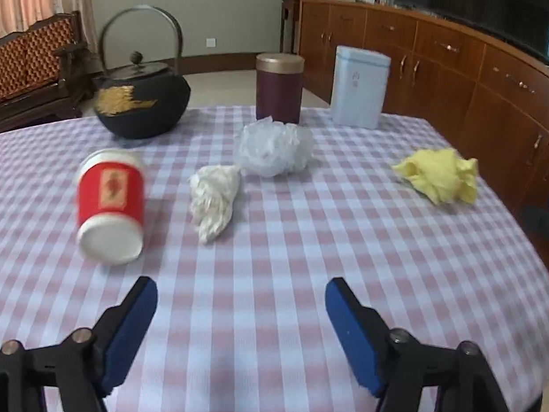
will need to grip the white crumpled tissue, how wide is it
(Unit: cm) Around 3.8 cm, I'd say.
